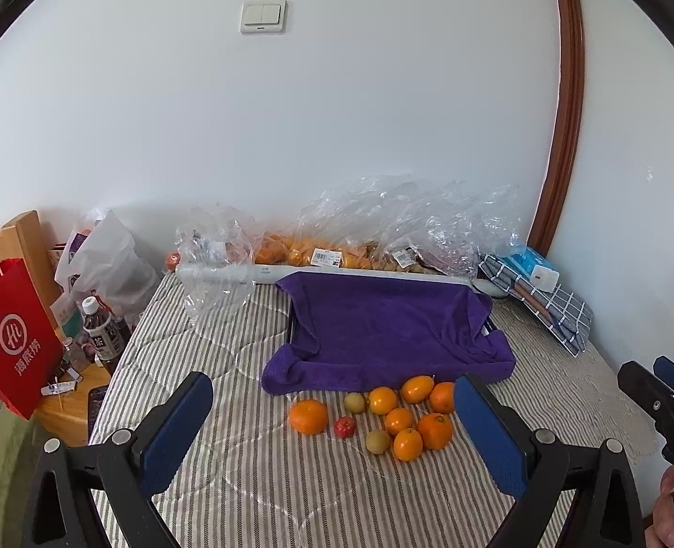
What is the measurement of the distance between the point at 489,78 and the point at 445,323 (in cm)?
59.3

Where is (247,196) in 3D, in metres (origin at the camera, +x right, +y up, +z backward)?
(-0.193, 0.169, -0.591)

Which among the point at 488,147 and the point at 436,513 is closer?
the point at 436,513

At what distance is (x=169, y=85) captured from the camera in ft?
1.428

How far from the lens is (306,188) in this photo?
60.2 cm

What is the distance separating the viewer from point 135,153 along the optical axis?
1.613ft

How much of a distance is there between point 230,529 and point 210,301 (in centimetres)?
31.7

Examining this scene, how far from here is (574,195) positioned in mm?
590

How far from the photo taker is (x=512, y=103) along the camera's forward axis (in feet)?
1.781

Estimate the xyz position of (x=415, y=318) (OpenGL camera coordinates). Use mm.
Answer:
(130, -73, -468)

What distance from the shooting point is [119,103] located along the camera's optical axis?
421 millimetres

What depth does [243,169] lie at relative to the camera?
1.838ft

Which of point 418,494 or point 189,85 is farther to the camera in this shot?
point 189,85

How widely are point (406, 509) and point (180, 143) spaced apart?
714mm

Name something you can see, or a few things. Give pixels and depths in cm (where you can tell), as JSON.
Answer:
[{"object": "red paper bag", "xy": [9, 337]}, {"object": "purple towel", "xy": [386, 332], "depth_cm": 43.4}]

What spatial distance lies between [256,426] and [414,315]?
307 mm

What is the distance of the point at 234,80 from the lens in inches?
18.23

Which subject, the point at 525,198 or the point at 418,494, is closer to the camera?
the point at 418,494
